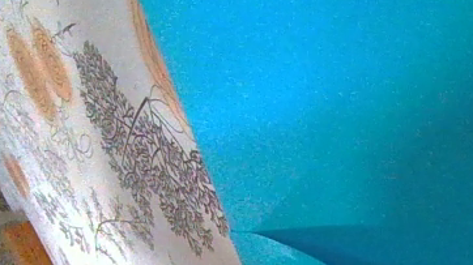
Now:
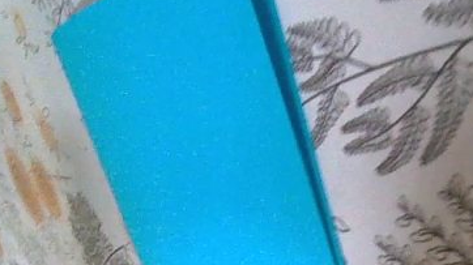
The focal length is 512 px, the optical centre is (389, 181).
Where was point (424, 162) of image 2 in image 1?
out of view
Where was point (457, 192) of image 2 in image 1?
out of view
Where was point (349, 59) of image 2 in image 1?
out of view
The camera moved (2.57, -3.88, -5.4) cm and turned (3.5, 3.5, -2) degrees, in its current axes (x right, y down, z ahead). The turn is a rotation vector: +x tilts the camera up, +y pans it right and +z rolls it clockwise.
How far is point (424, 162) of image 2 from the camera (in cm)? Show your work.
Match in image 1: out of view, so can't triangulate
Depth by eye: about 7.4 cm
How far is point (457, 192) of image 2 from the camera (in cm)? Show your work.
Match in image 1: out of view, so can't triangulate
Depth by eye: about 7.2 cm
